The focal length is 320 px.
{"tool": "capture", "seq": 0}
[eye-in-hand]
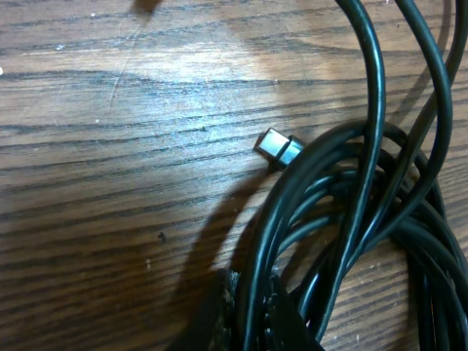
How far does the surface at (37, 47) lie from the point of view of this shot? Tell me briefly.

The depth of the surface at (37, 47) is 9.0 cm.

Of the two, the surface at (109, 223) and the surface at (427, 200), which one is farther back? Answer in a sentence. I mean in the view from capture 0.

Of the surface at (109, 223) and the surface at (427, 200), the one with the larger depth is the surface at (427, 200).

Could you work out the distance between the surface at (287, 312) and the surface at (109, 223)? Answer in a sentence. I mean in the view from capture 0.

The vector from the surface at (287, 312) to the surface at (109, 223) has a length of 5.5 cm.

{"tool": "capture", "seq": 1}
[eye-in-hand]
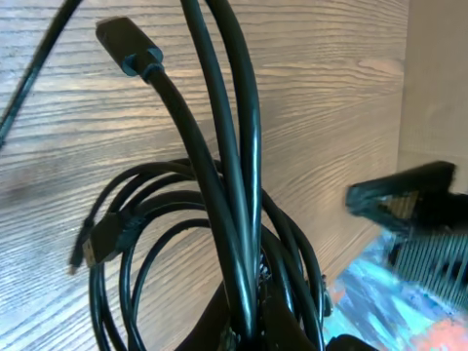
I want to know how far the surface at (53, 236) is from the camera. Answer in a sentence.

The photo places the surface at (53, 236) at a depth of 25.3 cm.

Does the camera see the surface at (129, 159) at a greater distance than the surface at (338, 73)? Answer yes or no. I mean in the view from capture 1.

No

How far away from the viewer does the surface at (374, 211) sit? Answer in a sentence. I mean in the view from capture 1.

The camera is separated from the surface at (374, 211) by 21.9 cm.

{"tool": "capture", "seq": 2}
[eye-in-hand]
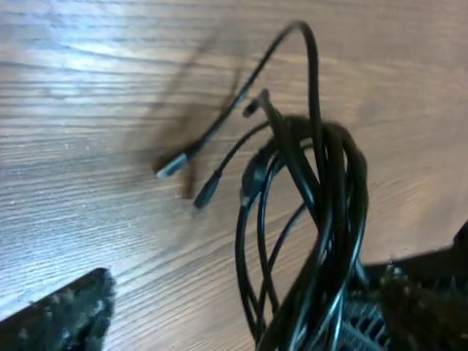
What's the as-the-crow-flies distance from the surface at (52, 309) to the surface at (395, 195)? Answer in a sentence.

Between the surface at (52, 309) and the surface at (395, 195), the distance is 49.9 cm.

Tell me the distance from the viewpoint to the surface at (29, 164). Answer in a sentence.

Relative to the camera, the surface at (29, 164) sits at a depth of 20.8 cm.

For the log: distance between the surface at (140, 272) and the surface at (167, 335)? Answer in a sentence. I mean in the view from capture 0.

Measured in 3D, the distance from the surface at (140, 272) to the surface at (167, 335) is 2.0 cm.

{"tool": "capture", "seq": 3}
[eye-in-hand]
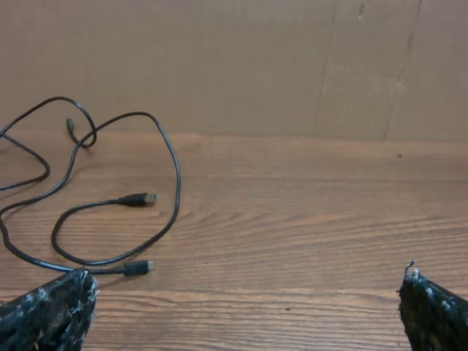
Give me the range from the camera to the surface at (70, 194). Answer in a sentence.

The surface at (70, 194) has a depth from the camera of 43.4 cm.

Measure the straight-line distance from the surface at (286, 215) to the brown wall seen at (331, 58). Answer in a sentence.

Measured point to point, the surface at (286, 215) and the brown wall seen at (331, 58) are 32.0 cm apart.

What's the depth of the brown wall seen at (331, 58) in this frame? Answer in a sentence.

The brown wall seen at (331, 58) appears at a camera distance of 55.6 cm.

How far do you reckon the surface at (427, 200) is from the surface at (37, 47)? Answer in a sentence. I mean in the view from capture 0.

The distance of the surface at (427, 200) from the surface at (37, 47) is about 14.1 cm.

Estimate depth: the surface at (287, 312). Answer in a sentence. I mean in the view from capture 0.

The camera sees the surface at (287, 312) at a depth of 6.7 cm.

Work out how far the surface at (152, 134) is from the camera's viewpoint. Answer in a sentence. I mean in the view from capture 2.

The surface at (152, 134) has a depth from the camera of 24.6 cm.

